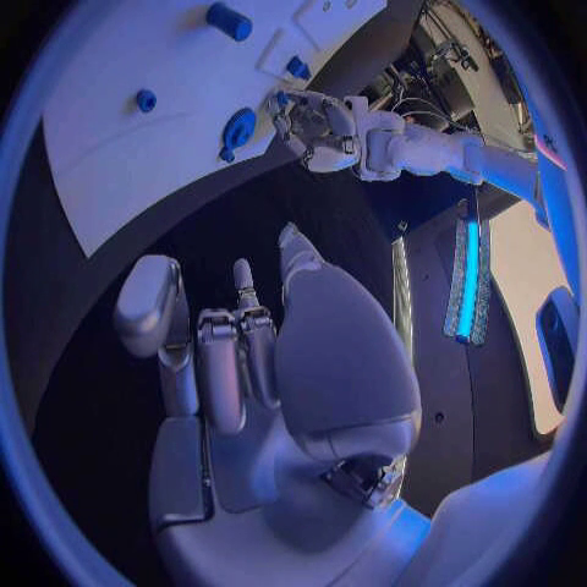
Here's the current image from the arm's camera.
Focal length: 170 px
From where the picture was taken, pixel (197, 147) is about 169 mm away.
Weighing pixel (209, 127) against pixel (225, 157) for camera distance, the nearer is pixel (209, 127).
Measured from the camera, pixel (168, 136) is 116 mm away.
The camera sees pixel (256, 111) at a depth of 203 mm.
Straight-line distance, pixel (191, 158) to pixel (197, 147): 15 mm.
Pixel (191, 158) appears at a camera distance of 175 mm.
Pixel (264, 111) is at a depth of 219 mm.
